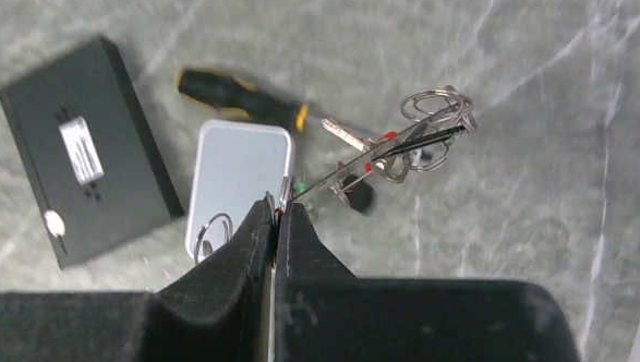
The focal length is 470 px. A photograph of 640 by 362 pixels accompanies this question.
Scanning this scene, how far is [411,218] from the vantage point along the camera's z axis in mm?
358

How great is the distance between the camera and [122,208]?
0.35 metres

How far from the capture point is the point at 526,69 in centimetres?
35.1

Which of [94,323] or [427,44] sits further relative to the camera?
[427,44]

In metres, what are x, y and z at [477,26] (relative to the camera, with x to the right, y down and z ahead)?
(0.118, -0.117, 0.355)

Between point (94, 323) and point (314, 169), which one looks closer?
point (94, 323)

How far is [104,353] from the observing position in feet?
0.10

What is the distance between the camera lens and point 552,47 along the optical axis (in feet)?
1.15

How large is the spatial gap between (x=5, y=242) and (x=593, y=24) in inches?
19.58

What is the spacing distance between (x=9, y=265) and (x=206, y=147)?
205 millimetres

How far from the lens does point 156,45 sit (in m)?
0.38

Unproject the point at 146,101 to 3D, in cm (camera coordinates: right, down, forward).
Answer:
(-14.2, -6.5, 37.8)

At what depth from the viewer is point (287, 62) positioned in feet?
1.21

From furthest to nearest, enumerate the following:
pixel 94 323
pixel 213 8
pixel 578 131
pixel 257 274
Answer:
pixel 213 8
pixel 578 131
pixel 257 274
pixel 94 323

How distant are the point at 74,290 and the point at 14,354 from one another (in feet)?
1.32

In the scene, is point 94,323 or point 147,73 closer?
point 94,323

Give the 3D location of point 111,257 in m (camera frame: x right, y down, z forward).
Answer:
(-0.169, 0.062, 0.380)

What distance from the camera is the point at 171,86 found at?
1.235 ft

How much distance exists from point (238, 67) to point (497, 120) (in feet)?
0.67

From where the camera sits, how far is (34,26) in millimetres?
389

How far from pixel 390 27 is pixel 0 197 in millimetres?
354

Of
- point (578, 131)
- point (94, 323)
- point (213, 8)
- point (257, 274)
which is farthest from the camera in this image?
point (213, 8)

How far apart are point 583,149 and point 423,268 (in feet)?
0.47
